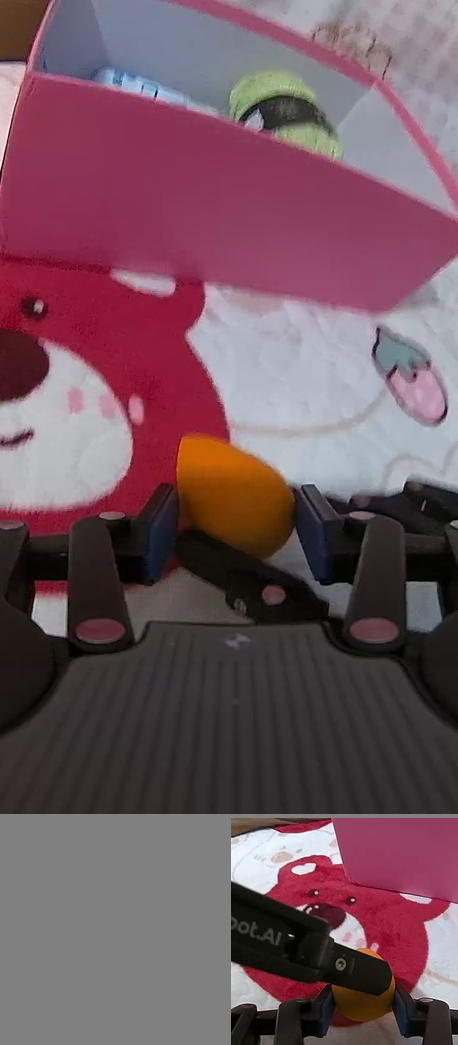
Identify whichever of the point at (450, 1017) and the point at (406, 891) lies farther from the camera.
The point at (406, 891).
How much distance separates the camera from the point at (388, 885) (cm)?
25.8 centimeters.
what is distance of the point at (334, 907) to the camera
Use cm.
26.1 centimeters.
